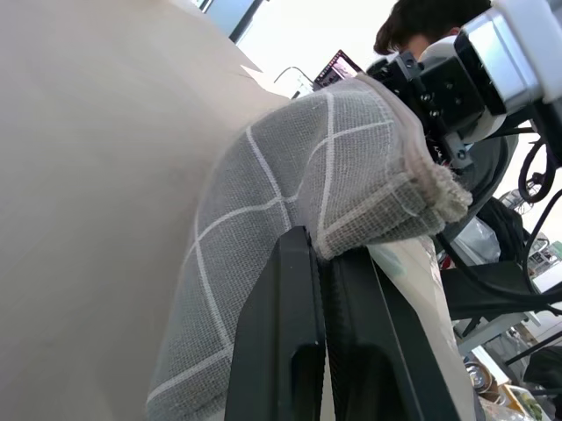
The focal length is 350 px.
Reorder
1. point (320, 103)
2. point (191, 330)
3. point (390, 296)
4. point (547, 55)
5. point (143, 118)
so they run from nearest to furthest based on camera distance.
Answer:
point (390, 296) < point (191, 330) < point (320, 103) < point (547, 55) < point (143, 118)

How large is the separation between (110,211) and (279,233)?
0.229ft

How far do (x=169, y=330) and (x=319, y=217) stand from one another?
55mm

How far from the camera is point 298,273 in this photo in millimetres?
67

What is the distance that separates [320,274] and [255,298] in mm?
16

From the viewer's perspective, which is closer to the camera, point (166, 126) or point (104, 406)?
point (104, 406)

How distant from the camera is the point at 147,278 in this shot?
0.111 metres

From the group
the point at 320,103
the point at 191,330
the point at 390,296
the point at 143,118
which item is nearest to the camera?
the point at 390,296

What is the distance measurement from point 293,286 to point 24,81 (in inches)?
6.57

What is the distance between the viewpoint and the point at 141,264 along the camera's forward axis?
11.6 cm

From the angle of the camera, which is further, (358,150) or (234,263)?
(234,263)

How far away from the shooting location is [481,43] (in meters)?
0.158

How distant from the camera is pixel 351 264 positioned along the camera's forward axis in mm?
70

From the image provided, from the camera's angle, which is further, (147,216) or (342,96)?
(147,216)

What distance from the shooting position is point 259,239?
11.1 centimetres

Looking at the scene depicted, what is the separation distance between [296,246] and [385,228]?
0.019 meters

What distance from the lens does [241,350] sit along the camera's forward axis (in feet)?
0.200

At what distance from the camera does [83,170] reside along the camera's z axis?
14.3 cm

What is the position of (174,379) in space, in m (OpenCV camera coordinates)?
(-0.028, 0.044, 0.090)

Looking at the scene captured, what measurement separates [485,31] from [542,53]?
0.084 feet

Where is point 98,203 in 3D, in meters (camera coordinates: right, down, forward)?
(-0.070, -0.003, 0.134)

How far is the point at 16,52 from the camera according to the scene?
167 millimetres

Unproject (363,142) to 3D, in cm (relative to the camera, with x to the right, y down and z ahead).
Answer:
(2.1, -1.7, 8.7)
